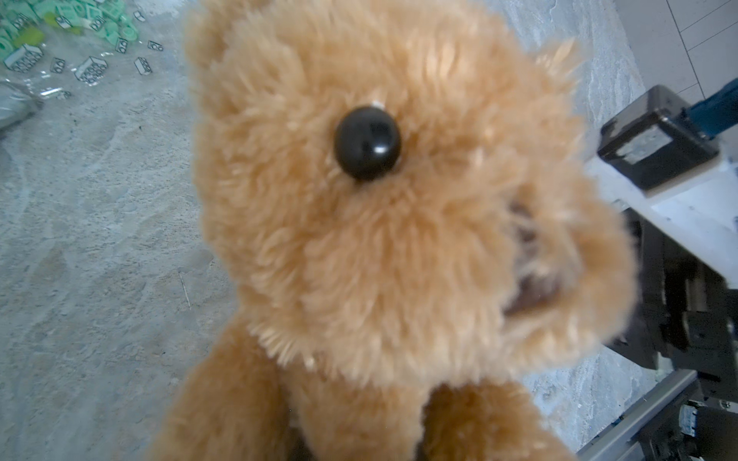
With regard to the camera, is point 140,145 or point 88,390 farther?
point 140,145

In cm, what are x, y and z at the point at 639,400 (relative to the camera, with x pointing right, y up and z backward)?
(35.6, -18.1, -32.2)

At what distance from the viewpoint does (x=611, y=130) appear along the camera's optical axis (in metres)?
0.124

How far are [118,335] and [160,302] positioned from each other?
0.086 ft

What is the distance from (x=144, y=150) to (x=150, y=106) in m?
0.032

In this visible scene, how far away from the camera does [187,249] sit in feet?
0.572

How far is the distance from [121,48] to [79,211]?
0.360 feet

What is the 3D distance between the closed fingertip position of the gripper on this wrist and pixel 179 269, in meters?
0.144

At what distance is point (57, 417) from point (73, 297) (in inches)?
2.36

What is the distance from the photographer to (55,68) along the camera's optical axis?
16.3 centimetres

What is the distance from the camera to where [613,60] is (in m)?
0.461

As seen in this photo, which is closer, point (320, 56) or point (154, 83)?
point (320, 56)

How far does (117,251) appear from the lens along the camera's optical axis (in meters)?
0.160

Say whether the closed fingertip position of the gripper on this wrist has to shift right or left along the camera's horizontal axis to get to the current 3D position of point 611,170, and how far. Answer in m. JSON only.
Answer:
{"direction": "right", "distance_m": 0.126}

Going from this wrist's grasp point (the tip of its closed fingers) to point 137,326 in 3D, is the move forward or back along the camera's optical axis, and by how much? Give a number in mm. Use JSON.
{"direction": "forward", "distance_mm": 64}

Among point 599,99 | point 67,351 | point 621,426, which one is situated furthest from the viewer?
point 599,99

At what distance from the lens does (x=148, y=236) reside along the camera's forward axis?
16.8 cm

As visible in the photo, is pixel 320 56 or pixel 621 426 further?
pixel 621 426

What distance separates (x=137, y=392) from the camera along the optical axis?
0.499ft

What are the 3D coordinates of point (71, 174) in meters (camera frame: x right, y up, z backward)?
(-0.176, 0.042, -0.159)

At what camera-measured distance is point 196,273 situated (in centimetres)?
17.4

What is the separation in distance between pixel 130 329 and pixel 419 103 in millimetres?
197

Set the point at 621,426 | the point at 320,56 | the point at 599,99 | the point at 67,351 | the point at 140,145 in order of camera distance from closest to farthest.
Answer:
the point at 320,56 → the point at 67,351 → the point at 140,145 → the point at 621,426 → the point at 599,99

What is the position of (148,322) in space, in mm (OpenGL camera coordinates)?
(-129, -44, -160)

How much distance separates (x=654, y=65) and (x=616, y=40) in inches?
4.97

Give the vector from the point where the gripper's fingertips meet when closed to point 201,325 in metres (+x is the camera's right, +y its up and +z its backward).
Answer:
(-0.101, 0.002, -0.075)

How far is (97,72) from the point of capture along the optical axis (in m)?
0.171
